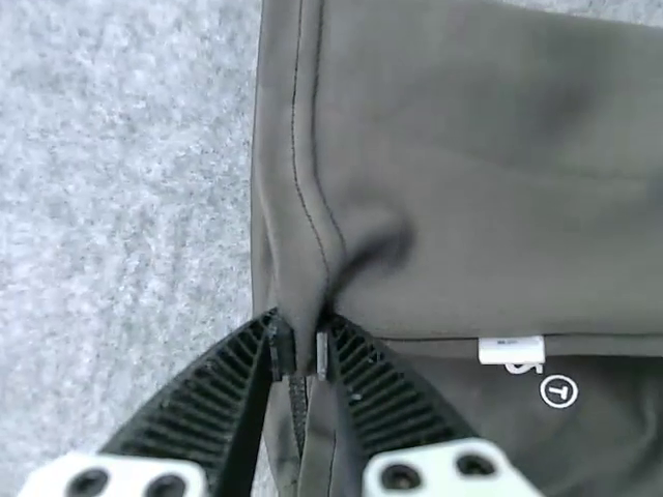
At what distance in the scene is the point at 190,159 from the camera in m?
0.16

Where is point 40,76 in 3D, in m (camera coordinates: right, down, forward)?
(-0.092, -0.055, 0.156)

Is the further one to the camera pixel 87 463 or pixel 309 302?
pixel 309 302

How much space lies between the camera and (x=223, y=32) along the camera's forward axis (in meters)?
0.16

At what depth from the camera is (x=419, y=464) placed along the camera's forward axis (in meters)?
0.07

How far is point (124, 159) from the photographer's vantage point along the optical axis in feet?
0.53

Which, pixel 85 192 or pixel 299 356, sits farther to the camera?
pixel 85 192

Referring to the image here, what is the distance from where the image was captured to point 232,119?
0.527ft

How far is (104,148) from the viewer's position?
16.0cm

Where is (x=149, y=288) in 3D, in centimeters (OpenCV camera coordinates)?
(-5.9, 1.6, 16.6)

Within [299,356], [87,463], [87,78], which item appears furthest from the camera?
[87,78]

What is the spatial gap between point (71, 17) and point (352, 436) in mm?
156

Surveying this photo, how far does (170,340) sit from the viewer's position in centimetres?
16.8

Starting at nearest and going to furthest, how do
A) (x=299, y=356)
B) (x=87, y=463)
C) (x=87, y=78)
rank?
(x=87, y=463) < (x=299, y=356) < (x=87, y=78)

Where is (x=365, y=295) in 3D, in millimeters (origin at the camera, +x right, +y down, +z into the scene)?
(13, 15, 138)

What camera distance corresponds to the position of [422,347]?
0.14 meters

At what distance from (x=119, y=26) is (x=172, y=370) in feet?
0.39

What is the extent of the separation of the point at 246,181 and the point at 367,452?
10.7cm

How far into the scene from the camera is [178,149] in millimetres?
161

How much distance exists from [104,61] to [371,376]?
0.439 feet

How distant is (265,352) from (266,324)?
1.1 centimetres

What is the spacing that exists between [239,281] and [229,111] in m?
0.06

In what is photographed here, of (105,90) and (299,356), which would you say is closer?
(299,356)
